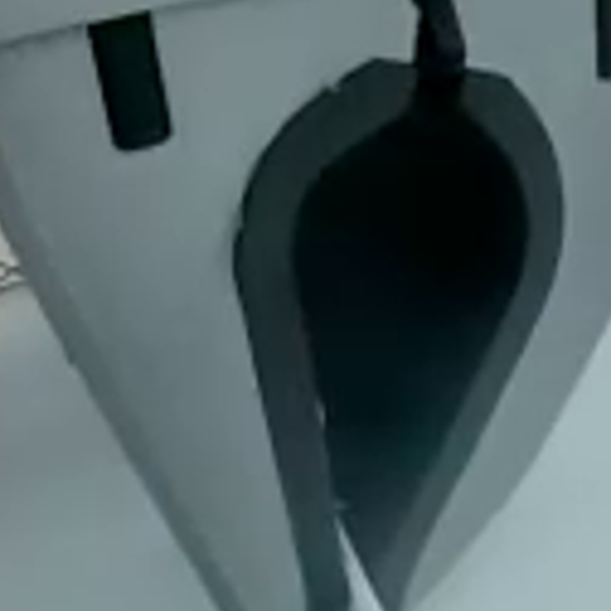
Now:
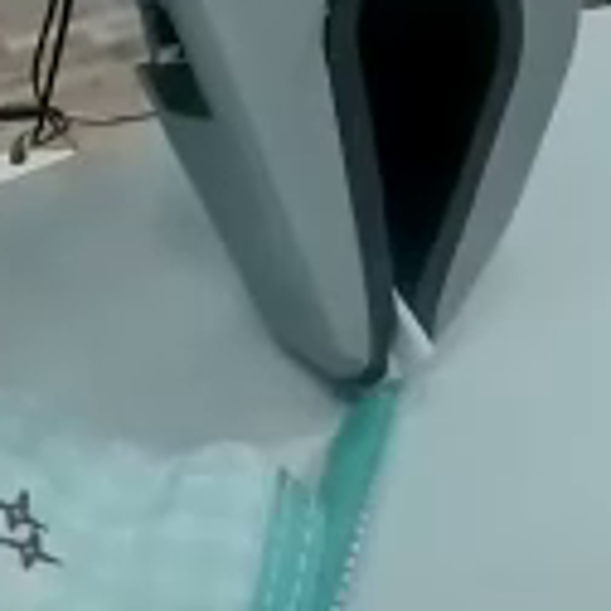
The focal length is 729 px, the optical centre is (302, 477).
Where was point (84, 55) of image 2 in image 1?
hidden
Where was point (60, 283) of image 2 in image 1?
out of view
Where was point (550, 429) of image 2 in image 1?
out of view
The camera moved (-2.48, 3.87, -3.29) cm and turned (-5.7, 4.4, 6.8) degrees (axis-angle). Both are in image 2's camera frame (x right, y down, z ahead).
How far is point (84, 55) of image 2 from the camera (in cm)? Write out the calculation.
In image 1: hidden, so can't triangulate
Estimated depth ≈ 151.9 cm
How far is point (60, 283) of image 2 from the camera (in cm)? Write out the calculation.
In image 1: out of view, so can't triangulate
Estimated depth ≈ 18.0 cm
